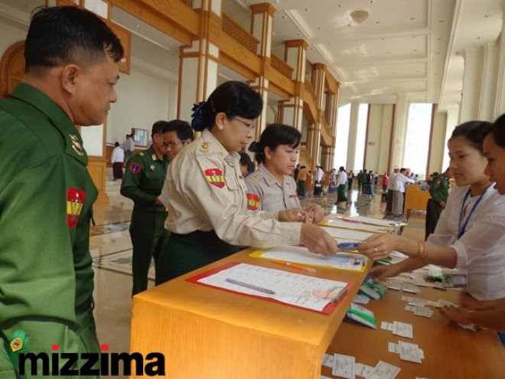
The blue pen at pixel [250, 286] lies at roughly 46.5 inches from the camera.
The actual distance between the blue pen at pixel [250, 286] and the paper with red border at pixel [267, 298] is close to 3.1 inches.
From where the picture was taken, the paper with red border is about 43.9 inches away.
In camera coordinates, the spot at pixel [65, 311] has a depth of 38.4 inches.
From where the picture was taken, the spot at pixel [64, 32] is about 43.2 inches away.
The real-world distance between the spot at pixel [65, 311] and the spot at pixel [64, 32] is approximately 23.6 inches.
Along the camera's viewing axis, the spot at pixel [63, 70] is 43.3 inches out.
